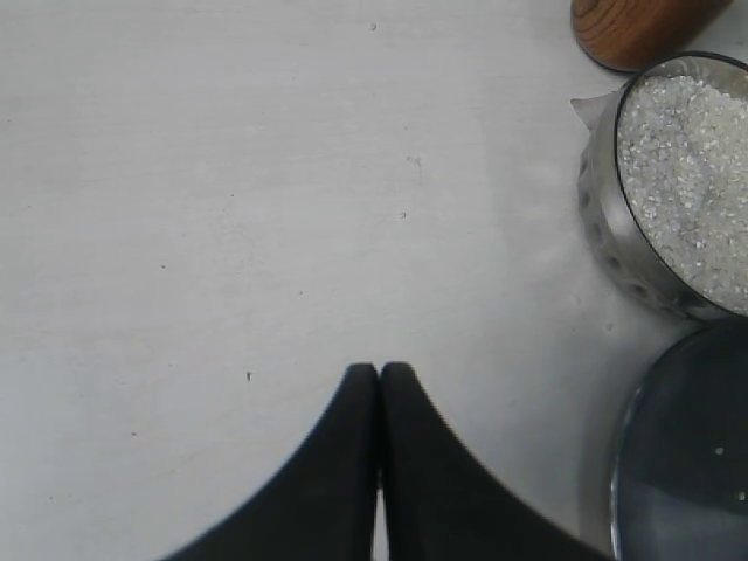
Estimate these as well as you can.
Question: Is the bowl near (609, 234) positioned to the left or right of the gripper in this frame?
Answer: Easy: right.

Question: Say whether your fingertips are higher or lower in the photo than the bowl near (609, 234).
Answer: The fingertips are lower in the photo.

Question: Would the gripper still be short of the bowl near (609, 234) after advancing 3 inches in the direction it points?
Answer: yes

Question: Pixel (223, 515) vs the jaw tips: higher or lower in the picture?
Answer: Pixel (223, 515) is lower in the picture.

